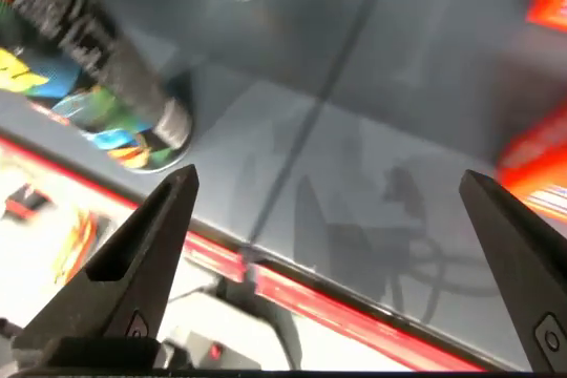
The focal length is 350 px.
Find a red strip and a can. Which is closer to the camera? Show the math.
Red strip: pixel (412, 352), depth ≈ 23.3 cm
Can: pixel (55, 54), depth ≈ 14.9 cm
Depths: 14.9 < 23.3
Closer: can
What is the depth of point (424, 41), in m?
0.296
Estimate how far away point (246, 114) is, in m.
0.283
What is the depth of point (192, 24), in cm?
31.5
